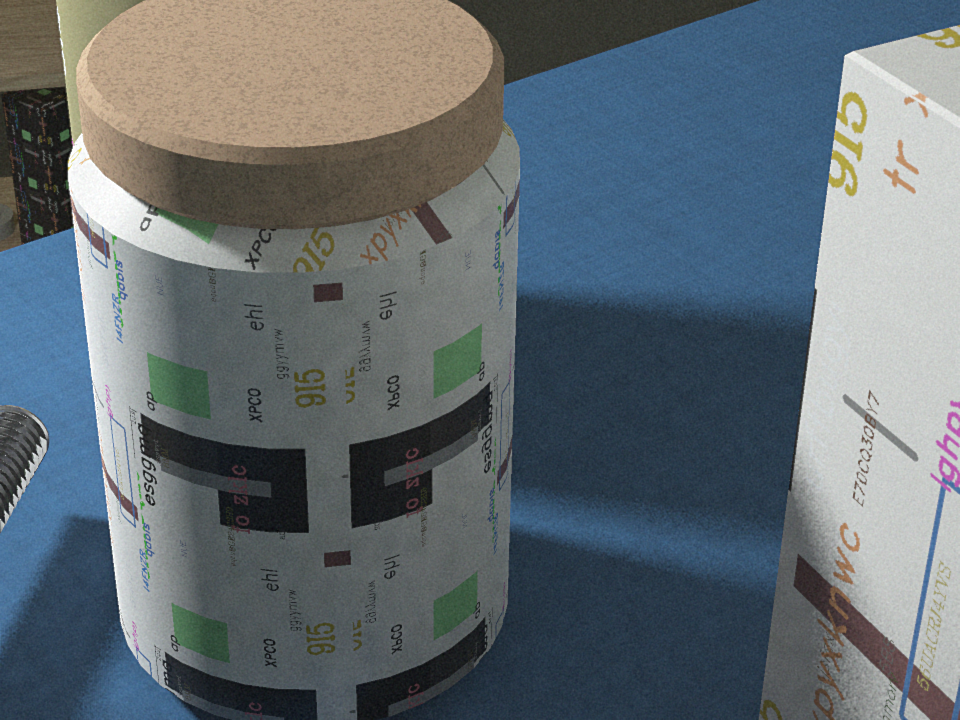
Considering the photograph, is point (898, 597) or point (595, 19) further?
point (595, 19)

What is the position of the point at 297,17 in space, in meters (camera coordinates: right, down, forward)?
(-0.032, -0.061, 0.350)

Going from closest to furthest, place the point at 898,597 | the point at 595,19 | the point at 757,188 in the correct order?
the point at 898,597, the point at 757,188, the point at 595,19

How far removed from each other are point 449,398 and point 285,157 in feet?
0.190

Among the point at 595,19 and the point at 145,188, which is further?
the point at 595,19

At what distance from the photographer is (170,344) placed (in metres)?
0.331

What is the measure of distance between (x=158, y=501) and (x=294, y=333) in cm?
5.1

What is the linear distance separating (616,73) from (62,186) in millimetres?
1517

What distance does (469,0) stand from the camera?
109.77 inches

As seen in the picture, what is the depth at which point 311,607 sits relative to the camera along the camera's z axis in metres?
0.357

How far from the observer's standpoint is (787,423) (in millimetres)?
469

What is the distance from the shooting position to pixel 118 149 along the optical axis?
0.321 metres

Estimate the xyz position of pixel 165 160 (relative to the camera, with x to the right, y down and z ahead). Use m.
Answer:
(-0.050, -0.032, 0.315)

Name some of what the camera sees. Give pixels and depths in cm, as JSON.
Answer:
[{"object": "jar", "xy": [301, 345], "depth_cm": 32.5}]

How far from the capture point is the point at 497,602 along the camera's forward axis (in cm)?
39.2

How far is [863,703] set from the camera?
0.309 metres

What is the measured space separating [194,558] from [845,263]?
137mm

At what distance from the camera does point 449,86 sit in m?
0.329
